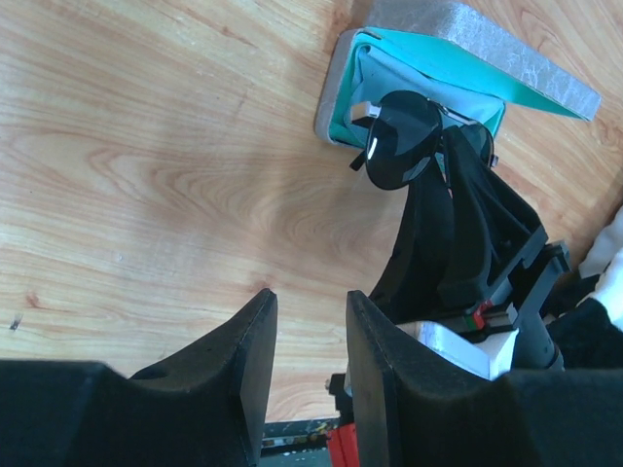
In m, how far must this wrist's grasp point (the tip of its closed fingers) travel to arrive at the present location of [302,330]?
0.18

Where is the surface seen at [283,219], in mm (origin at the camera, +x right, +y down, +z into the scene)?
(-18, -9, 275)

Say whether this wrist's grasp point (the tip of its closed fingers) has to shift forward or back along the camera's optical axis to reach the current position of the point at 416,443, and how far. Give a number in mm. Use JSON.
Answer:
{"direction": "back", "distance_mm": 95}

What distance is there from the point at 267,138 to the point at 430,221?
0.351 ft

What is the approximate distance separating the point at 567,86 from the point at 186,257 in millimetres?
243

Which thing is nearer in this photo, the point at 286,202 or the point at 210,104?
the point at 210,104

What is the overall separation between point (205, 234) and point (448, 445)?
0.718ft

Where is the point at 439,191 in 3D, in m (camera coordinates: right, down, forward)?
(0.078, -0.026, 0.257)

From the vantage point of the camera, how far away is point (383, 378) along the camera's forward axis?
0.07m

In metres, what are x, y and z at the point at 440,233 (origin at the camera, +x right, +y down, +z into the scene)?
(0.075, 0.000, 0.243)

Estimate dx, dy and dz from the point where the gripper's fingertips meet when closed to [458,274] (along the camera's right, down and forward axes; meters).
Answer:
(0.066, -0.001, 0.039)

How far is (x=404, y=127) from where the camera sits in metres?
0.24

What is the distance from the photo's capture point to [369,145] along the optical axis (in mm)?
231

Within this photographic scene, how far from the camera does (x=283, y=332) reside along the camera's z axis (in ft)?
1.03

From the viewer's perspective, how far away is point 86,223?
0.21 metres

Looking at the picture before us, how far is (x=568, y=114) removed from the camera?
10.62 inches

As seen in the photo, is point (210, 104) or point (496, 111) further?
point (496, 111)

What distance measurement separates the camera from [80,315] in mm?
227

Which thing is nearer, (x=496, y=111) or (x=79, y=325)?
(x=79, y=325)

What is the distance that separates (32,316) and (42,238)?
43 mm

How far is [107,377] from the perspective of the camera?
0.113ft

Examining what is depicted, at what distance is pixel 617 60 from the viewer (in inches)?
16.47

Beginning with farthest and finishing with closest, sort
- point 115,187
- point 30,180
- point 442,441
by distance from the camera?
point 115,187 > point 30,180 > point 442,441

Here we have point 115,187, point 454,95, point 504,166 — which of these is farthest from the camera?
point 504,166

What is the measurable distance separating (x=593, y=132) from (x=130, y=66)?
0.46m

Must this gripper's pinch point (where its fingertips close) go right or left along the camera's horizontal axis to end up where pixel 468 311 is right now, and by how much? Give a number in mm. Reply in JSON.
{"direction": "right", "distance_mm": 69}

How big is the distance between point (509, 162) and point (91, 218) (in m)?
0.34
